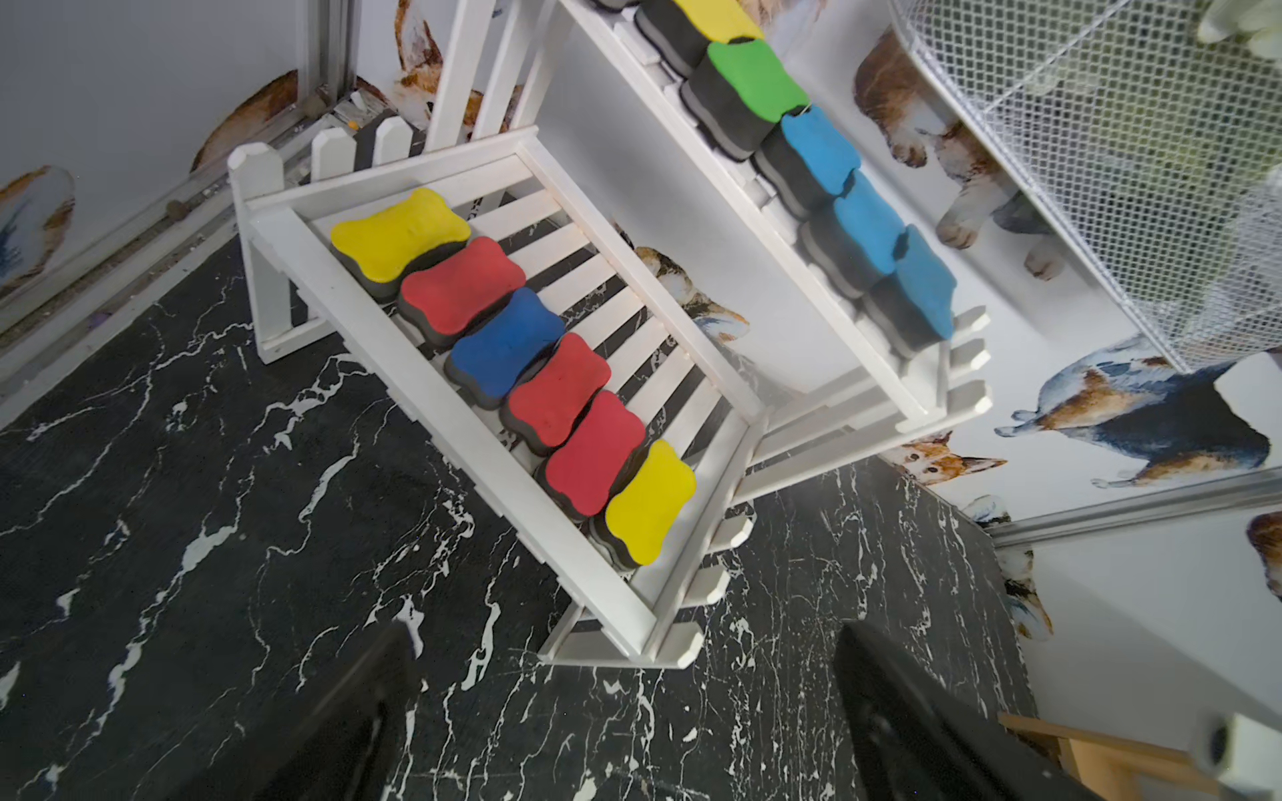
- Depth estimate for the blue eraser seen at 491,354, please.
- 23.8 centimetres.
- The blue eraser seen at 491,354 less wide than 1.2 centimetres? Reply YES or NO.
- NO.
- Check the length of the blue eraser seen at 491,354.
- 6.6 centimetres.
